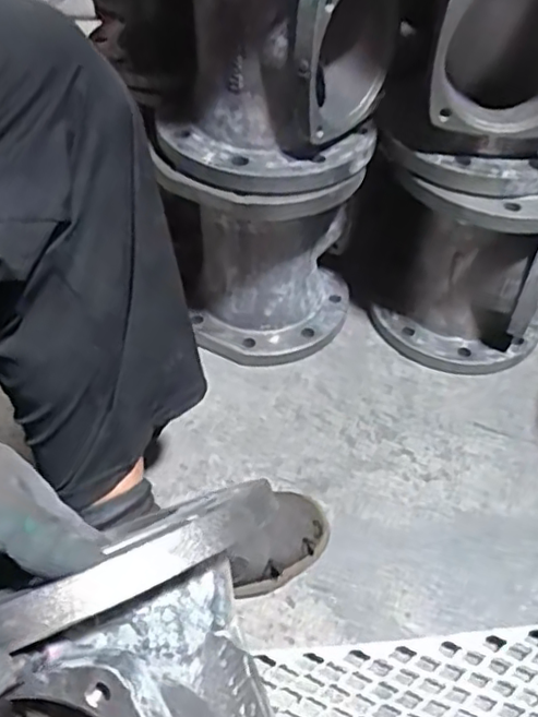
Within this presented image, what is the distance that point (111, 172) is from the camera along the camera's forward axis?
1.471ft

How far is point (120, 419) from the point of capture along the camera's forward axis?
53.0 centimetres

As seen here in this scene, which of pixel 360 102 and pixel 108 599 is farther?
pixel 360 102

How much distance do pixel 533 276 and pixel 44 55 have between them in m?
0.55

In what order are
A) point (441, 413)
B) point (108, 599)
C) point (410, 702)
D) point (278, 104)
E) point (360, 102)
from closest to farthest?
point (108, 599)
point (410, 702)
point (278, 104)
point (360, 102)
point (441, 413)

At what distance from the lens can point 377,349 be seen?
0.89 m

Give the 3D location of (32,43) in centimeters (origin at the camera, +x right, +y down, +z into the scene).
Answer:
(-13.5, -18.0, 39.6)

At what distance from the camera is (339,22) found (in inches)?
25.80

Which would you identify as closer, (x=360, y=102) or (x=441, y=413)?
(x=360, y=102)

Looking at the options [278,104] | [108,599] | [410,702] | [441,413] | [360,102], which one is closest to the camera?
[108,599]

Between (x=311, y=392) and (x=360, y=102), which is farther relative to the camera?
(x=311, y=392)

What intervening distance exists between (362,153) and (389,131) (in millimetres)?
56

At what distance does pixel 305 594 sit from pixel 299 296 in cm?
38.2

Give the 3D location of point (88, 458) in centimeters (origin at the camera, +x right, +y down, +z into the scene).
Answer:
(-14.1, 8.0, 52.5)

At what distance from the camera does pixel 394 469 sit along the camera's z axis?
75.3cm

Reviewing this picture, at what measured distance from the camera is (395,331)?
0.89m

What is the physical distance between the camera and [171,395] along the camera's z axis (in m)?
0.59

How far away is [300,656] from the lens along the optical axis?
601mm

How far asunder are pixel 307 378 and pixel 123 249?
413mm

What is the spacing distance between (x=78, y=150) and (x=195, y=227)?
1.451ft

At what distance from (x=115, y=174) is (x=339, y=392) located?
1.500 feet

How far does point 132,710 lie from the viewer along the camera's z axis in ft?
1.00

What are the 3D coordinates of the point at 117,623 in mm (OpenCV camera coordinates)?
(-79, 139, 344)
